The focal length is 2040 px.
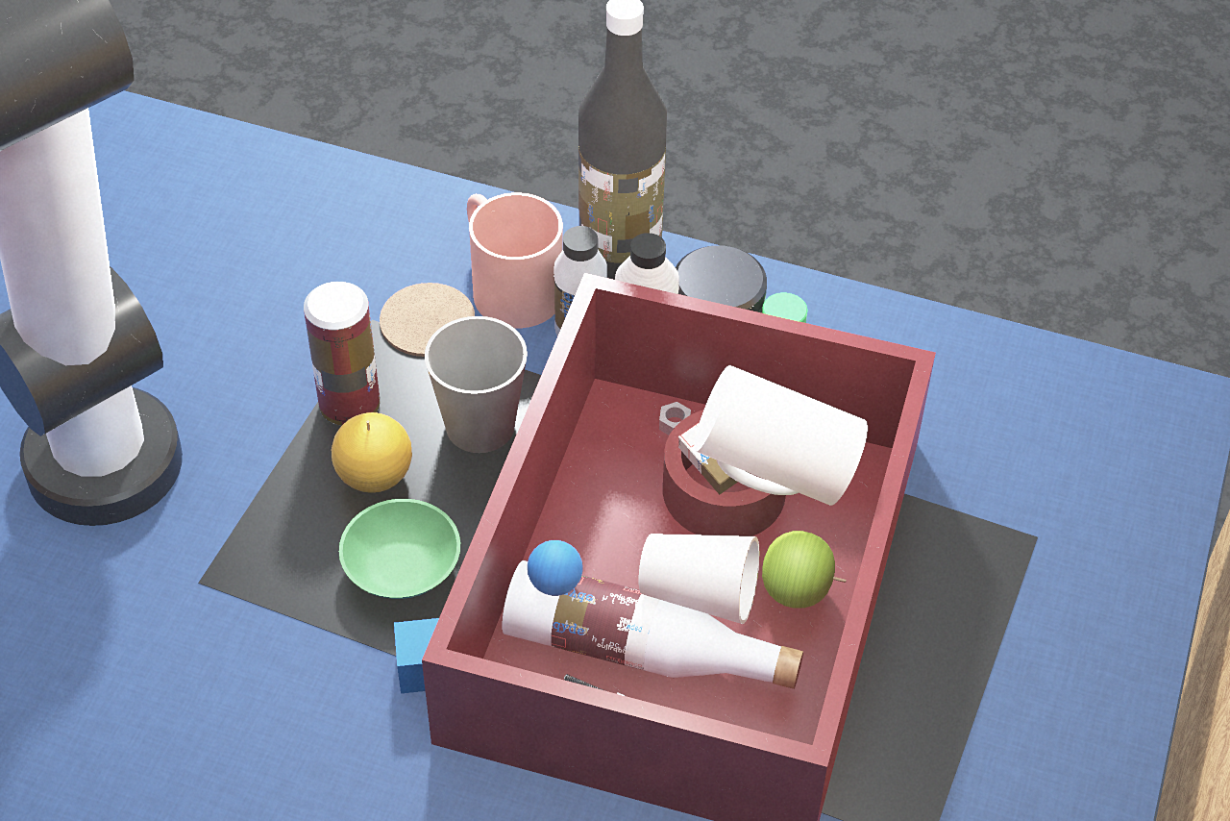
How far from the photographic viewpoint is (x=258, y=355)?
1.815 metres

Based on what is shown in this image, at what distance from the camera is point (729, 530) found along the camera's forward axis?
1677 millimetres

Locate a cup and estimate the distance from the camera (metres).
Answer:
(477, 367), 1.754 metres

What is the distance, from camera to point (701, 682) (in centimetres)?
160.2

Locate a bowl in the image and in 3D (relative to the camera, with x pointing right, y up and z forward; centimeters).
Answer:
[400, 548], at (-17.6, -11.3, 167.7)

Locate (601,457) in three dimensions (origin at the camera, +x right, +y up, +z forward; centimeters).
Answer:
(-1.2, -4.0, 174.2)

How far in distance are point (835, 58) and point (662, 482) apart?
5.793 feet

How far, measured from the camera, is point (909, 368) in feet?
5.479

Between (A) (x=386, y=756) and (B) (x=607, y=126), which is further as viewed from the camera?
(B) (x=607, y=126)

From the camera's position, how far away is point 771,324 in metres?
1.684

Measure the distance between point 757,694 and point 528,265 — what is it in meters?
0.435

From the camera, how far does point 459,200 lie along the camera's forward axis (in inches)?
76.40

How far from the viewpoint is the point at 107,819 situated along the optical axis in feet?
4.998

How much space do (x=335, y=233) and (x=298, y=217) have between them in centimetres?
4.2

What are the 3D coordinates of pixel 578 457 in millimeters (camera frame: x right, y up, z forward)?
(-32, -40, 1742)

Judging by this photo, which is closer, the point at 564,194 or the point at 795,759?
the point at 795,759

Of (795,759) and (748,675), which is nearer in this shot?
(795,759)

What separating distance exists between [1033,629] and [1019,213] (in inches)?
62.15

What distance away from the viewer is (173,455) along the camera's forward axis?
5.587 ft
